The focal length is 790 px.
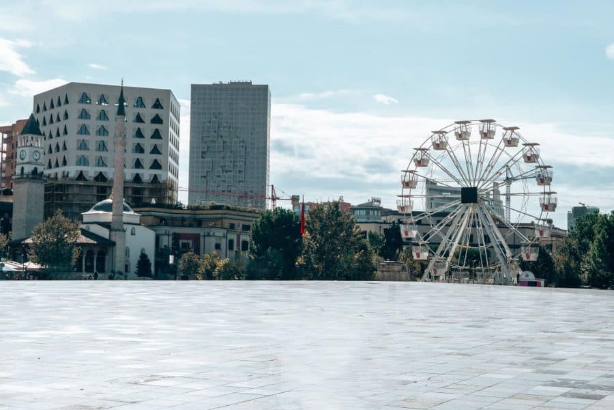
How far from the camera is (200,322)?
26.0 meters

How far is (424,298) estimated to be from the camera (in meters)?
43.8

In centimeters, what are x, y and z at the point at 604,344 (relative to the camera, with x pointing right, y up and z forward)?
(781, -365, 2077)

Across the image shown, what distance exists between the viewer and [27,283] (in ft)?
213

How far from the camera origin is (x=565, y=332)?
23922 millimetres

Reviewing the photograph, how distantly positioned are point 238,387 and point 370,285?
166 ft

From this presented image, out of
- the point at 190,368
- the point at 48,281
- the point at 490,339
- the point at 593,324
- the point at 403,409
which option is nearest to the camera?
the point at 403,409

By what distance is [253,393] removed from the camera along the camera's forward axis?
1266 cm

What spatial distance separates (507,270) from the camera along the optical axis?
3054 inches

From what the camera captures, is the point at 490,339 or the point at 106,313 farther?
the point at 106,313

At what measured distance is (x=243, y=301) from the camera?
127 ft

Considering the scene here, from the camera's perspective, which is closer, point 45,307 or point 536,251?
point 45,307

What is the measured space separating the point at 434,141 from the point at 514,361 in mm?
63392

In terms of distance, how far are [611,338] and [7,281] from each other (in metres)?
58.4

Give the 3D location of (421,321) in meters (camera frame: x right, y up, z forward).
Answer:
(4.01, -4.06, 27.58)

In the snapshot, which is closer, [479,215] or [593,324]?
[593,324]

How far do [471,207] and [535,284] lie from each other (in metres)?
9.67

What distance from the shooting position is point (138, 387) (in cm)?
1309

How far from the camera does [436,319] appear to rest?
93.8ft

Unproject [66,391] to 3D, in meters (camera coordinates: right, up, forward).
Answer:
(-3.83, -2.97, 12.58)

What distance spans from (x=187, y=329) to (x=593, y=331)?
12.5 metres

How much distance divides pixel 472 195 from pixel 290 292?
33056 millimetres

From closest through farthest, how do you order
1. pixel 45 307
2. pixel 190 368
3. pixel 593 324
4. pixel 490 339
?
pixel 190 368 < pixel 490 339 < pixel 593 324 < pixel 45 307
